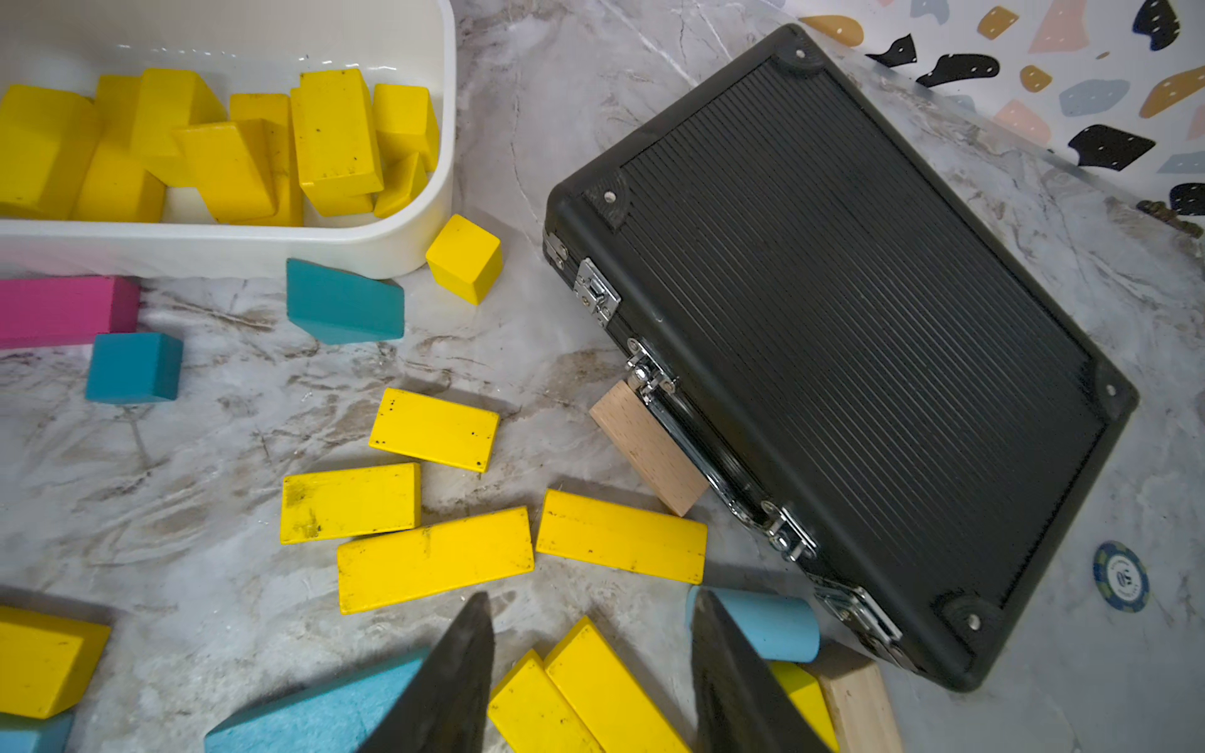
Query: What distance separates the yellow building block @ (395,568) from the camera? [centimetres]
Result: 20.4 centimetres
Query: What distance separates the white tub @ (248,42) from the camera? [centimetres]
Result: 25.3 centimetres
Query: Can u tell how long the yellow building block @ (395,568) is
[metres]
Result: 0.091 metres
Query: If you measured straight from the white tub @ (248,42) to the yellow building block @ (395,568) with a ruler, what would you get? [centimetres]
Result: 29.8 centimetres
